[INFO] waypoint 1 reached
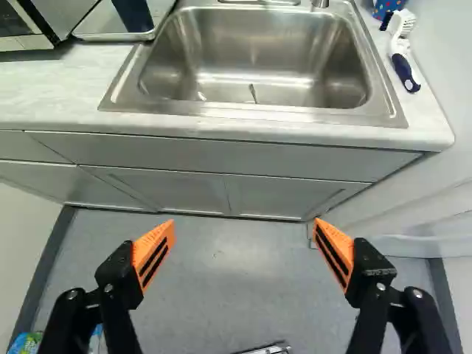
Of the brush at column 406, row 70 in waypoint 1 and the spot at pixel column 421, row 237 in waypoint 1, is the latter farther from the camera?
yes
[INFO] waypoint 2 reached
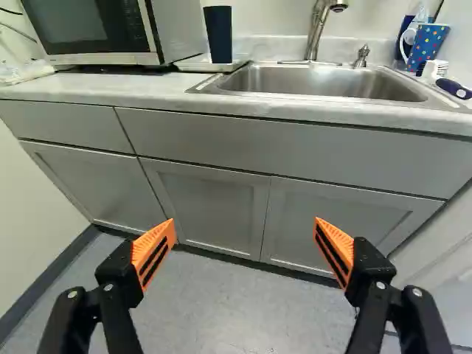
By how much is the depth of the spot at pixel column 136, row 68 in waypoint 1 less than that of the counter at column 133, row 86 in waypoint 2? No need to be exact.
3 in
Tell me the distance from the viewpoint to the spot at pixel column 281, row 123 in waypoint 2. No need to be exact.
16 in
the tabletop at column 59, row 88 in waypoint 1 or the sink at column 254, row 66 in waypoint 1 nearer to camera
the tabletop
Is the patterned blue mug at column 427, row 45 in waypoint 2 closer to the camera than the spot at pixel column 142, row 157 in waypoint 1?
no
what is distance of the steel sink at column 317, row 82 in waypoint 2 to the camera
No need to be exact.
28 in
